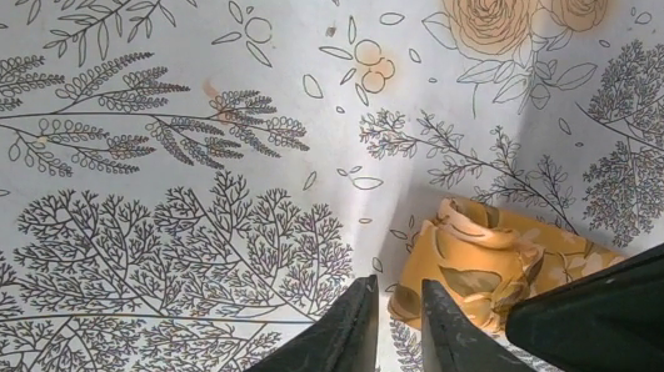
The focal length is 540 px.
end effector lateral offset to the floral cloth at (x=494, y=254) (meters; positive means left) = -0.033
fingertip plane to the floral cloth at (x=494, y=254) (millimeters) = 28
